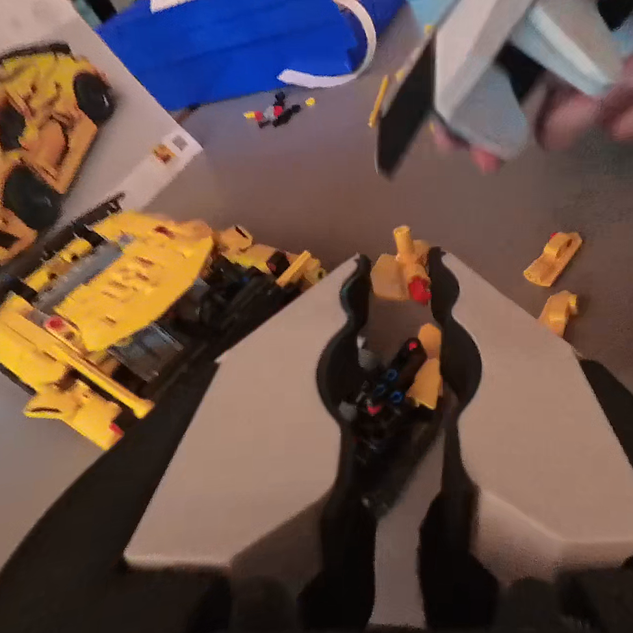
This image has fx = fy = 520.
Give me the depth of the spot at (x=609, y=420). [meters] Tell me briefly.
From the lens, the spot at (x=609, y=420) is about 0.076m away.
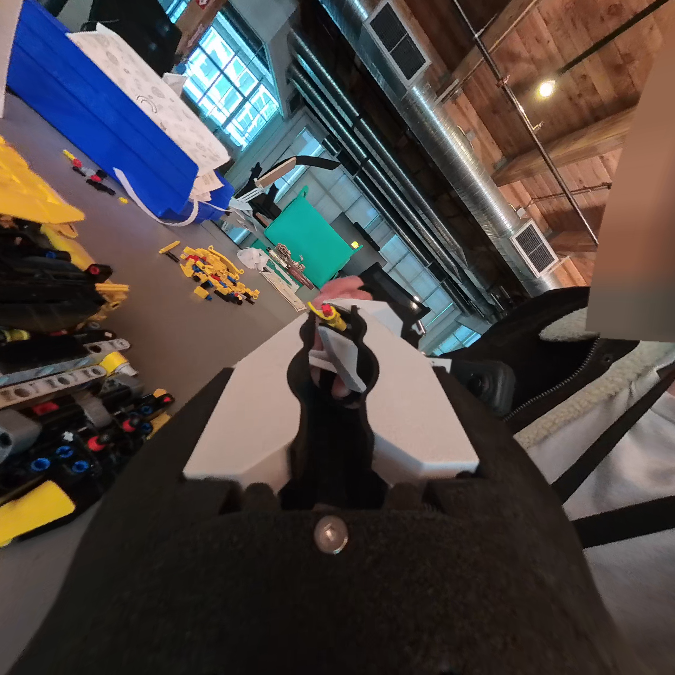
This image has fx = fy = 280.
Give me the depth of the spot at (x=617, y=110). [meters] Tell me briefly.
From the lens, the spot at (x=617, y=110) is about 2.415m away.
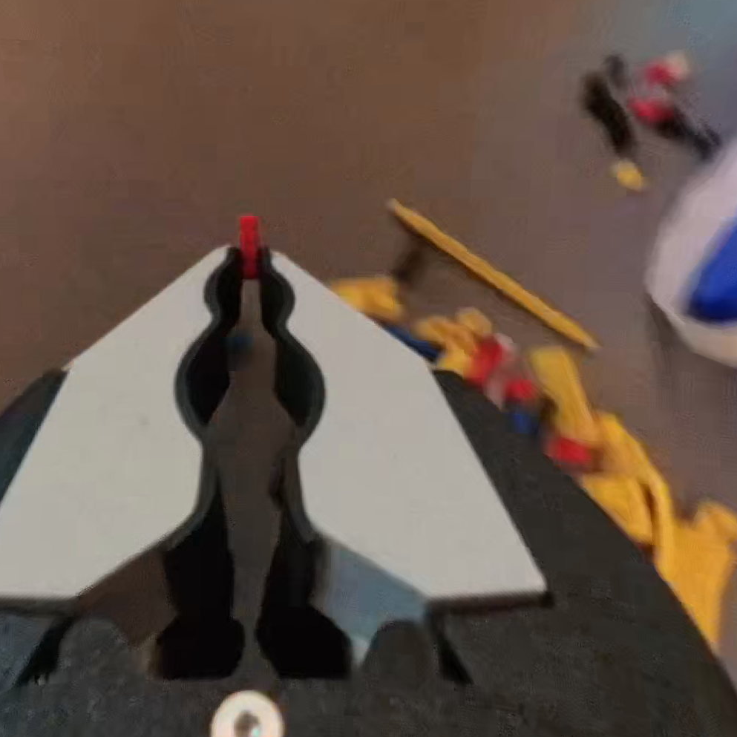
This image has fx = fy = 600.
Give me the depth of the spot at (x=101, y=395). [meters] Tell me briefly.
From the lens, the spot at (x=101, y=395) is about 0.085m away.
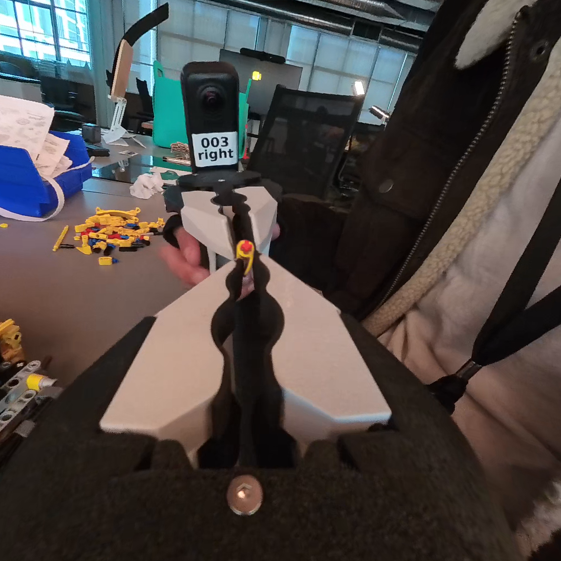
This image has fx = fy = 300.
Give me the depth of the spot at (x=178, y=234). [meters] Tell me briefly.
From the lens, the spot at (x=178, y=234) is about 0.224m away.
